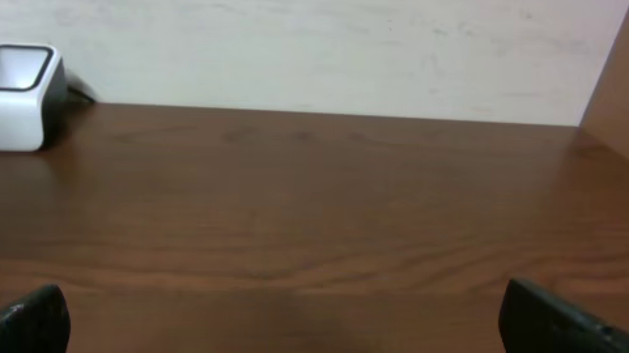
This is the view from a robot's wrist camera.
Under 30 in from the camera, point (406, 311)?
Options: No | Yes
Yes
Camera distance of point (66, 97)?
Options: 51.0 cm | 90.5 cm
51.0 cm
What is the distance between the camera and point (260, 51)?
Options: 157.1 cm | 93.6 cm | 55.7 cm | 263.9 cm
55.7 cm
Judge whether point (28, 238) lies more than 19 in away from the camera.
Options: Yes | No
No
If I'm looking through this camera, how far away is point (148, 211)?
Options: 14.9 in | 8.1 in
14.9 in
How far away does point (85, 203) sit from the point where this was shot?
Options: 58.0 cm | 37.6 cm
37.6 cm
